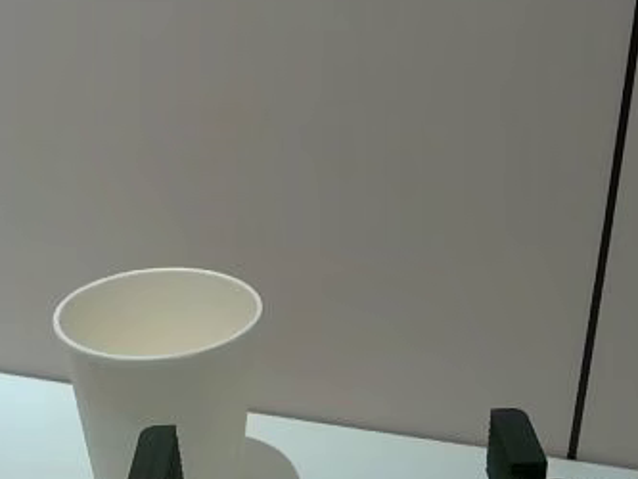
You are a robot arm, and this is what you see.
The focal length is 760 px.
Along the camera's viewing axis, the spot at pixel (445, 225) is 38.2 cm out.
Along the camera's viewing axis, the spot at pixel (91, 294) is 35.3 cm out.
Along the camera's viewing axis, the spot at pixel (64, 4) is 39.0 cm out.
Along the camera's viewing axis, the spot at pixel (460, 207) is 37.6 cm out.
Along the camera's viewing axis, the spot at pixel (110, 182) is 42.4 cm out.
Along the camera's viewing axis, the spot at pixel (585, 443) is 40.7 cm out.
